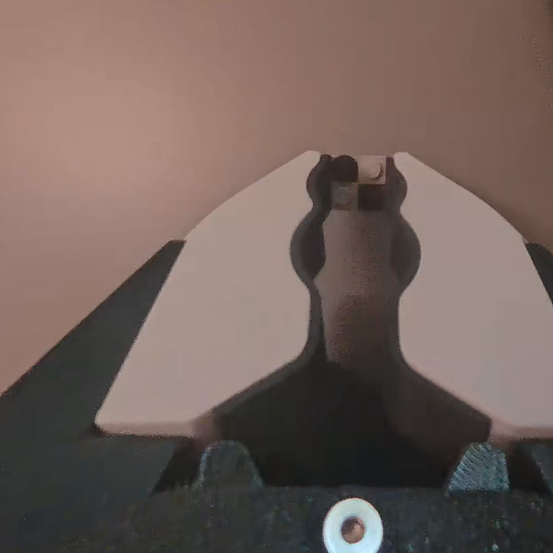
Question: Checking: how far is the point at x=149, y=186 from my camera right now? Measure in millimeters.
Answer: Approx. 175 millimeters.

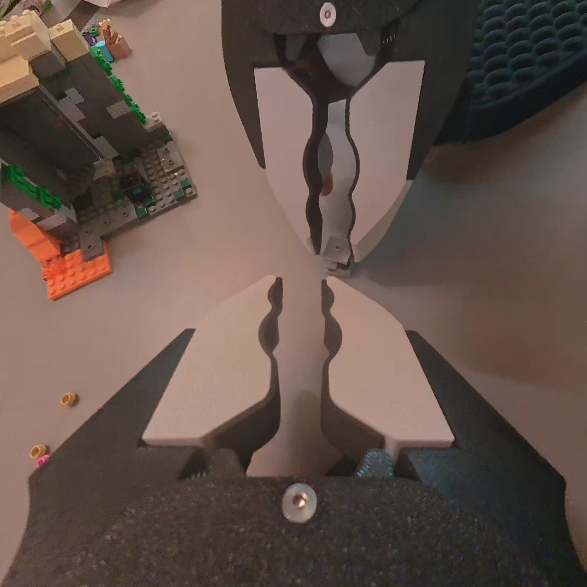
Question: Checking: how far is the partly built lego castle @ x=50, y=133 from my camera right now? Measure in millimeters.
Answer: Approx. 238 millimeters.

